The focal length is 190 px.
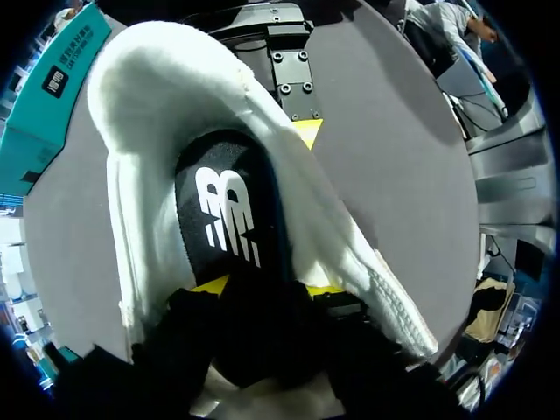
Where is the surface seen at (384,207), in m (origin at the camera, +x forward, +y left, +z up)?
(0.142, -0.097, 0.001)

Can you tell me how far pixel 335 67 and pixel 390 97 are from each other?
0.229 ft

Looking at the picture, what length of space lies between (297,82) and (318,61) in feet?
0.387

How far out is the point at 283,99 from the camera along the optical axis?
0.265 feet

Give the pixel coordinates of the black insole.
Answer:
(228, 220)

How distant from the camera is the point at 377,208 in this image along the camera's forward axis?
0.465 feet

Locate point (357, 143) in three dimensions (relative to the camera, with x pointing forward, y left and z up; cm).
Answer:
(14.3, -7.3, 5.7)

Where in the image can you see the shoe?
(141, 175)

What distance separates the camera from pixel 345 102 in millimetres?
145

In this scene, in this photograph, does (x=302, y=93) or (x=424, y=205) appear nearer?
(x=302, y=93)

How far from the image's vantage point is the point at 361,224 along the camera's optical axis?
0.461ft

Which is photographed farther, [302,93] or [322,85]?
[322,85]

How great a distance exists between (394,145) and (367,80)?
0.082 meters

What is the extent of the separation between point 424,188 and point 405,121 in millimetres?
76

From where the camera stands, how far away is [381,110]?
14.6 centimetres

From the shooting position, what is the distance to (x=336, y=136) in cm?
14.3

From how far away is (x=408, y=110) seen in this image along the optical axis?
148mm

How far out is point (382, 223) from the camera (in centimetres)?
14.1

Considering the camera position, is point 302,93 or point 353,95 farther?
point 353,95
